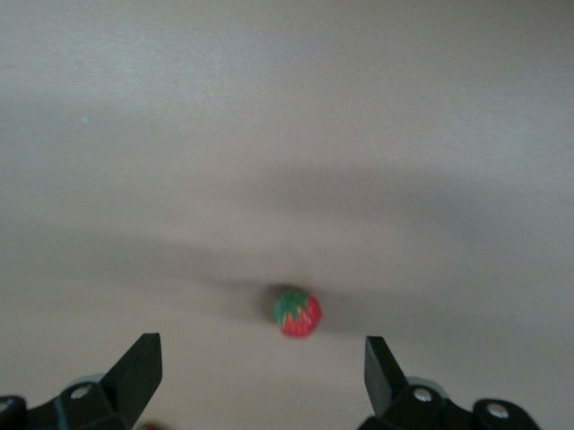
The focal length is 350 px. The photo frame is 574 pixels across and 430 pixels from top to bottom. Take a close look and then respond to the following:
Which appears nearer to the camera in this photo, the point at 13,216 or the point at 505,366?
the point at 13,216

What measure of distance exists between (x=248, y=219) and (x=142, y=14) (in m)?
0.138

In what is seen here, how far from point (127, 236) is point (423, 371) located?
0.777 ft

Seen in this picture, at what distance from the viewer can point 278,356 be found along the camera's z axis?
258 millimetres

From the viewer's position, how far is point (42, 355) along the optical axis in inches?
10.21

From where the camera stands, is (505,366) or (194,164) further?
(505,366)

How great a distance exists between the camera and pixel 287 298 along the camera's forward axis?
23.2 cm

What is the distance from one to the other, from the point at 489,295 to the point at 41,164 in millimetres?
317

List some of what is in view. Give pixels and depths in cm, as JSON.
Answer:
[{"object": "strawberry", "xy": [298, 313], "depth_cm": 22.4}]

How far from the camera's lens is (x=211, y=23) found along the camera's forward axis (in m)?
0.203

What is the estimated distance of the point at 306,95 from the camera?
212mm

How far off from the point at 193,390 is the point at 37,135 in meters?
0.211

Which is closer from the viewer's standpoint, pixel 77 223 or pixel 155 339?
pixel 155 339

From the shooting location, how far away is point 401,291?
0.802 feet

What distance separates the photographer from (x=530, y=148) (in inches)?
8.61

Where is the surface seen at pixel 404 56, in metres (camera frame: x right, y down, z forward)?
(0.069, -0.096, 0.207)

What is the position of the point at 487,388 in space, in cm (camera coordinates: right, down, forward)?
(15.2, 13.2, 26.3)

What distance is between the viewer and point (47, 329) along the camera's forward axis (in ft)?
0.833
